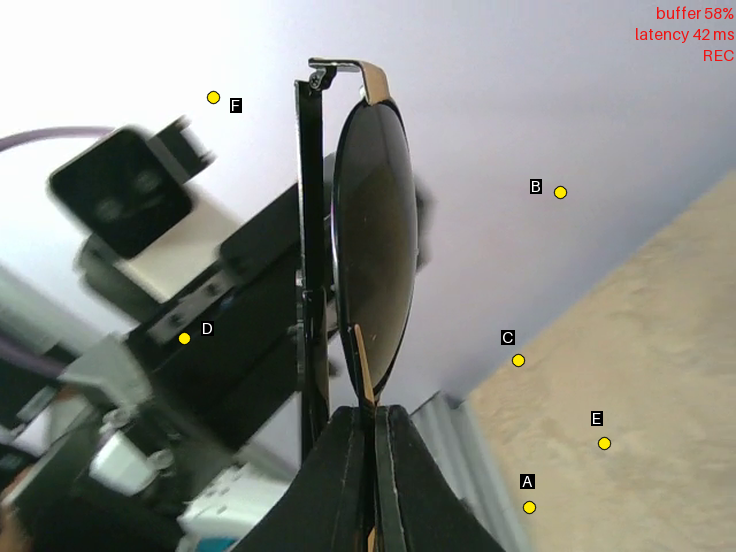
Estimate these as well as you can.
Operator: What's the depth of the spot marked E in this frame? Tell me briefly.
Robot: Depth: 473 mm.
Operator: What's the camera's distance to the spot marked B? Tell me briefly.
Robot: 641 mm from the camera.
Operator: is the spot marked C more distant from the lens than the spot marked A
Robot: Yes.
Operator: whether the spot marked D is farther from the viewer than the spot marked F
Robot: No.
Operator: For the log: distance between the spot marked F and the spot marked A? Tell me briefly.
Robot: About 614 mm.
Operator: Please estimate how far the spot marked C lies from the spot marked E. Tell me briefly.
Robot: approx 200 mm
